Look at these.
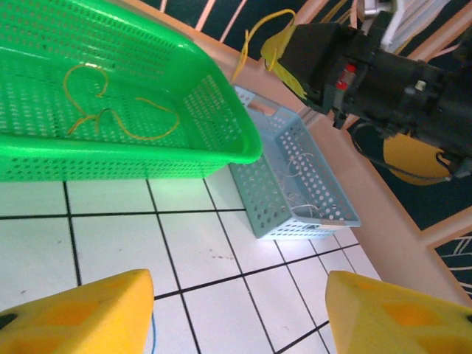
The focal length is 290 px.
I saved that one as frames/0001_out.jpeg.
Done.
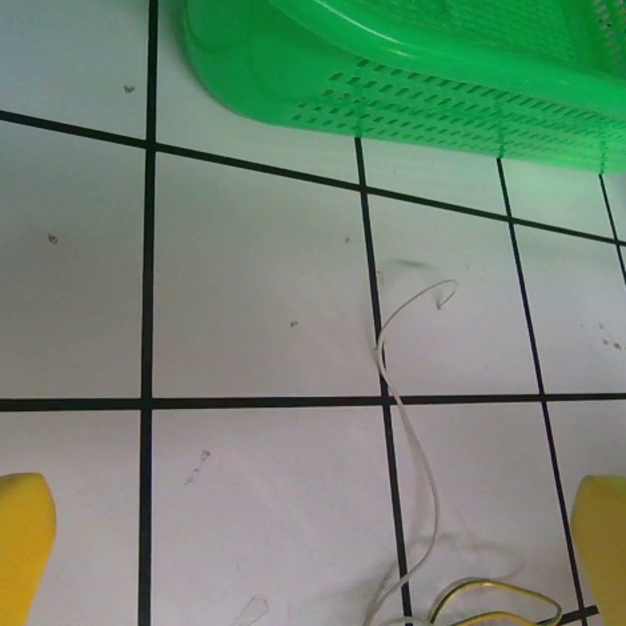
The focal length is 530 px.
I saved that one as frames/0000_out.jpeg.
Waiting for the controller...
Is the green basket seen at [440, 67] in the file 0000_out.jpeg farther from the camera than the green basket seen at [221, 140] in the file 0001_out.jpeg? No.
